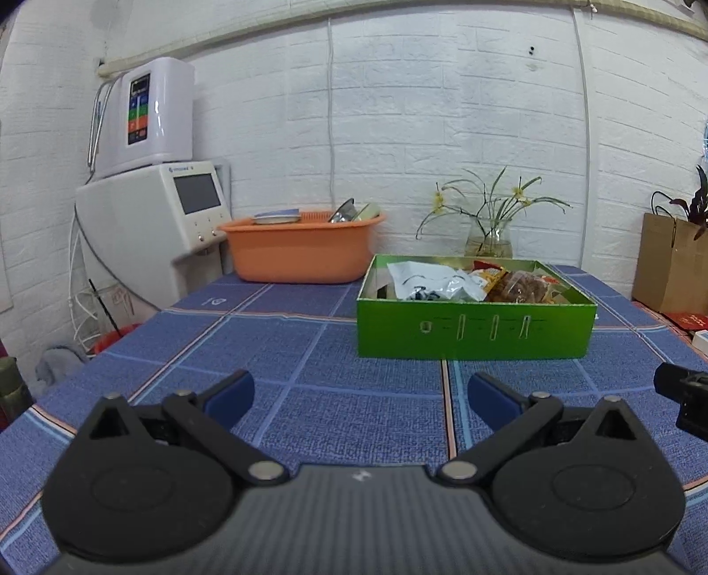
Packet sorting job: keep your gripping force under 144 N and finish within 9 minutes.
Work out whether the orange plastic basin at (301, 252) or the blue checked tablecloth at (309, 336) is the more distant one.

The orange plastic basin.

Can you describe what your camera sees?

A black gripper faces a table with a blue cloth, holding a green box of packets, an orange basin, a glass vase of plants and a white machine with a screen, against a white brick wall.

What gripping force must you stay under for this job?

144 N

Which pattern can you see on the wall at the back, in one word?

Brick

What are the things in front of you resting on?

A table with a blue cloth

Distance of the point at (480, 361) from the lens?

About 13.4 in.

